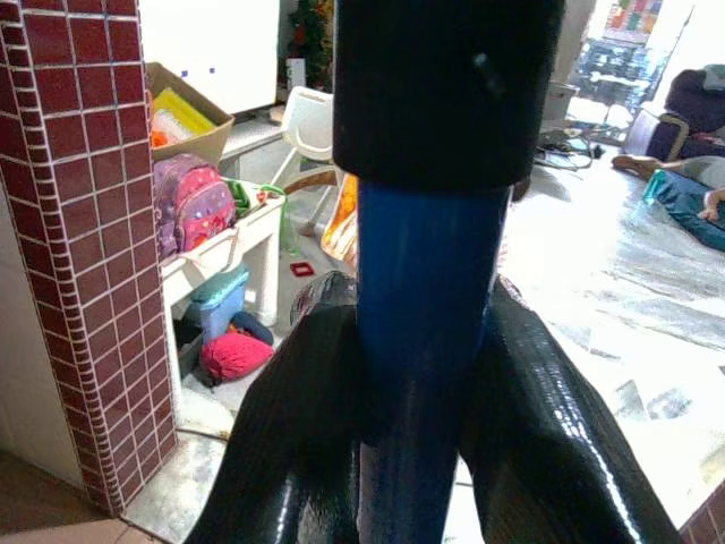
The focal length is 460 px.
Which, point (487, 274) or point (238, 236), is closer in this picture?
point (487, 274)

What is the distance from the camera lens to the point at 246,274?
1.28 m

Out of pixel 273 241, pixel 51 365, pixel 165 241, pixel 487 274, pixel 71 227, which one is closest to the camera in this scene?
pixel 487 274

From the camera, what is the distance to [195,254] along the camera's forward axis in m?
0.92

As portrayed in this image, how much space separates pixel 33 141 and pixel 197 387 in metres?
0.78

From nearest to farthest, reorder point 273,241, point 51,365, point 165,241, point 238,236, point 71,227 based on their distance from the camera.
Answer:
point 71,227, point 51,365, point 165,241, point 238,236, point 273,241

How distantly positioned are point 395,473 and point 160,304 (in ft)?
2.60

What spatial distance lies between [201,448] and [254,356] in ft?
0.86

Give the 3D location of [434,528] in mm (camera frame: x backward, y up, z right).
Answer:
(-93, -53, 15)

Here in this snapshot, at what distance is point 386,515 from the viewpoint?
0.289ft

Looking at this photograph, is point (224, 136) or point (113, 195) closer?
point (113, 195)

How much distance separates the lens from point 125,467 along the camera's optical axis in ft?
2.71

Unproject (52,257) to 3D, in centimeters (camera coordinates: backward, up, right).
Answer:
(-56.3, 1.1, -38.1)

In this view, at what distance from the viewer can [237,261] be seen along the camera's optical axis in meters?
1.05

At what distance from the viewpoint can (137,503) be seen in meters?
0.89

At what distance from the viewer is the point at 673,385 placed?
1.39 metres

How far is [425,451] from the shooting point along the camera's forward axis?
0.253 ft

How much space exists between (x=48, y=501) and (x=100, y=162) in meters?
0.70

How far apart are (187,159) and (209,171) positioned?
4.9cm

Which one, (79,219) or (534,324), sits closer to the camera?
(534,324)

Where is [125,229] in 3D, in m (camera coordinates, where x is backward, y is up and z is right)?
(-0.654, 0.053, -0.339)

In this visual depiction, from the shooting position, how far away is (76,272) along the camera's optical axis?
0.59 meters

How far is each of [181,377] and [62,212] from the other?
0.69 metres
